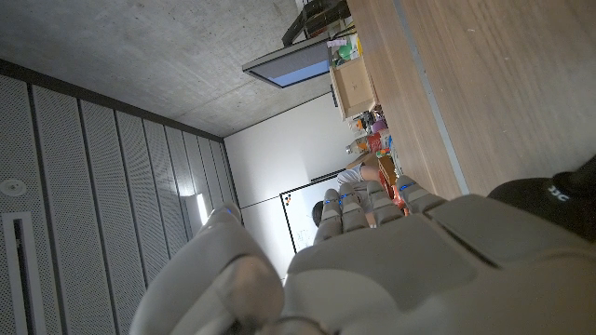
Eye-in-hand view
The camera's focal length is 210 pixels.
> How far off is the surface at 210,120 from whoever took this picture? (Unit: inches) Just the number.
85.5
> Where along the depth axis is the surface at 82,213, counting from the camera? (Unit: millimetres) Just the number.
1143
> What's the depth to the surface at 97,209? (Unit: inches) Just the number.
47.7
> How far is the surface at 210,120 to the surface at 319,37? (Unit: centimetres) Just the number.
171.0
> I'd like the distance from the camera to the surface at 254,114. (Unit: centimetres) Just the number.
237.9
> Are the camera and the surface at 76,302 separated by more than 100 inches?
no
